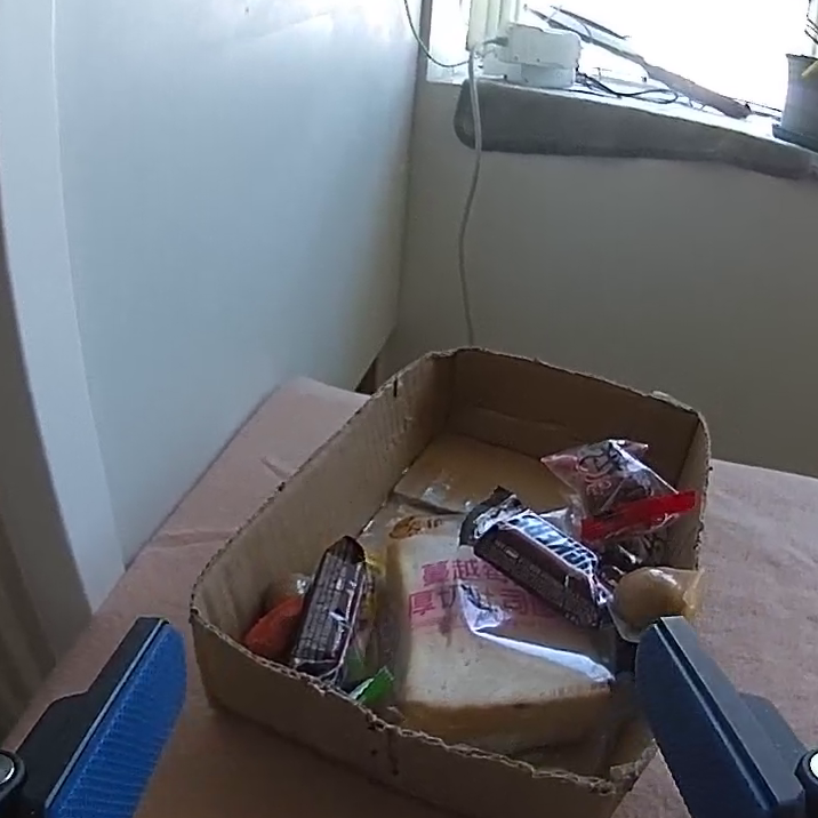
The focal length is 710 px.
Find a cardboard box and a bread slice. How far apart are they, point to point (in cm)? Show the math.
Cardboard box: pixel (536, 408), depth ≈ 42.6 cm
Bread slice: pixel (491, 671), depth ≈ 24.9 cm
Difference in the image plane ≈ 11.4 cm
Depth difference = 42.6 - 24.9 = 17.7 cm
Distance = sqrt(difference in the image plane^2 + depth difference^2) = sqrt(11.4^2 + 17.7^2) = 21.1 cm
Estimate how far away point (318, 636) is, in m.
0.253
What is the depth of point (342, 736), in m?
0.221
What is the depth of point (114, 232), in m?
0.277
